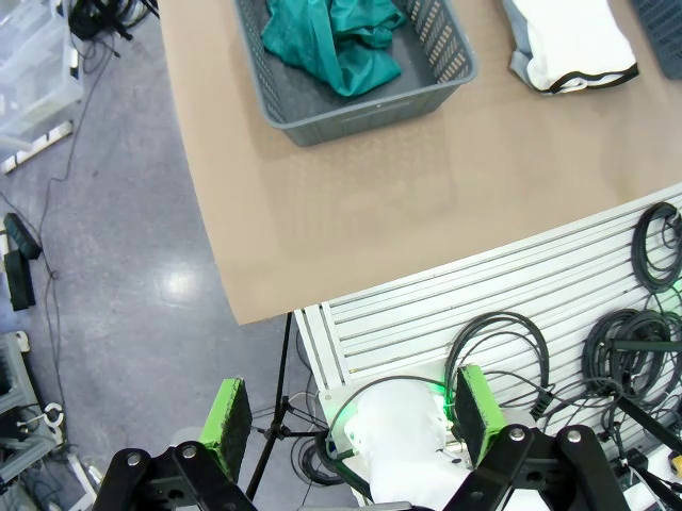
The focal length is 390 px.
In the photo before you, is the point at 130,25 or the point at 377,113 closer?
the point at 377,113

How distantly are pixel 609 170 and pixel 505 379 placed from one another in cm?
39.8

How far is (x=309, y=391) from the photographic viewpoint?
4.542 feet

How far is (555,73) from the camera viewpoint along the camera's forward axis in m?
0.398

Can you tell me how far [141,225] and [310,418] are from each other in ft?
3.291

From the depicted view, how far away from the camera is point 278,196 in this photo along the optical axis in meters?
0.480

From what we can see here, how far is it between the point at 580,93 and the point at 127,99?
1589 mm

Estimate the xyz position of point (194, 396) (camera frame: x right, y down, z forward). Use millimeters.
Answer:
(-592, 571, 1429)

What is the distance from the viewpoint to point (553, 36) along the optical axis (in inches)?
15.42

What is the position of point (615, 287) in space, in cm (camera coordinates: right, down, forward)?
(53.8, 6.1, 61.5)

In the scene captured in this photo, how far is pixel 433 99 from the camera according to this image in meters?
0.386

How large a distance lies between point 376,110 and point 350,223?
0.154 m

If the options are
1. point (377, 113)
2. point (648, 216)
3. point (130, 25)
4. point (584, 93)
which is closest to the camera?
point (377, 113)

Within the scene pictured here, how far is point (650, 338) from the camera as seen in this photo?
1.940 feet

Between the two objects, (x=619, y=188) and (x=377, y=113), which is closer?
(x=377, y=113)

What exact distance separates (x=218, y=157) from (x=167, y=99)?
3.713 ft

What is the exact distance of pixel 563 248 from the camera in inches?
24.07

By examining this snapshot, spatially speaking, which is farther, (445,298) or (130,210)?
(130,210)

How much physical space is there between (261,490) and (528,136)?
1.664 meters

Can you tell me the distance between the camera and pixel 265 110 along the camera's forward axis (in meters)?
0.348

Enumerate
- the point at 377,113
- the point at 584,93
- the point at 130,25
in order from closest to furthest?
the point at 377,113, the point at 584,93, the point at 130,25

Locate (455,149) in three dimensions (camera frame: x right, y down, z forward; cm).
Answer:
(15.0, -13.8, 46.9)

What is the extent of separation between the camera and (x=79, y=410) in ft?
4.760
